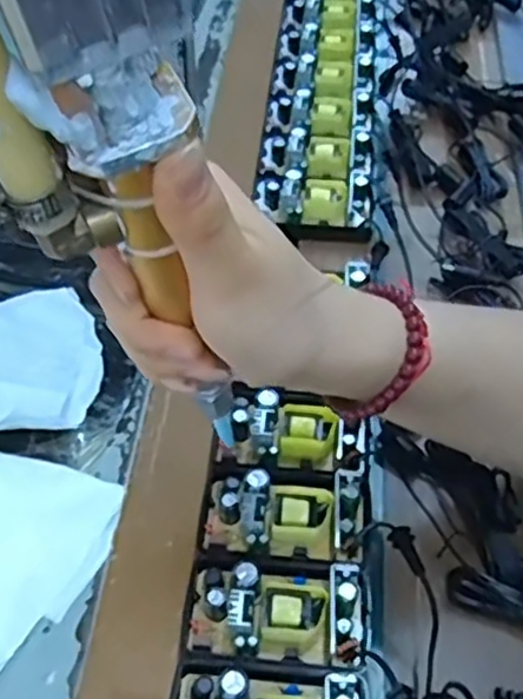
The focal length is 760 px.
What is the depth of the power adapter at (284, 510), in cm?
36.9
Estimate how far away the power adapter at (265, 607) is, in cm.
33.9
